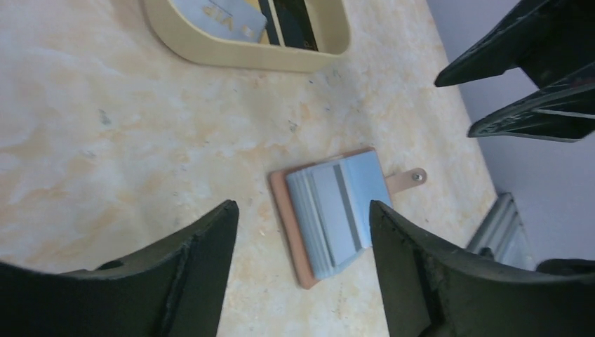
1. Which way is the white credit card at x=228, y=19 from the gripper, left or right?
left
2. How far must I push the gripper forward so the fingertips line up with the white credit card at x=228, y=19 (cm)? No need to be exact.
about 18 cm
